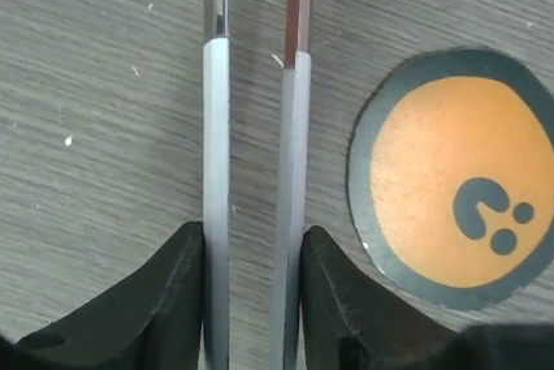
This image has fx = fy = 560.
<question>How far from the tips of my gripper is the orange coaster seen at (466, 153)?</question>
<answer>About 88 mm</answer>
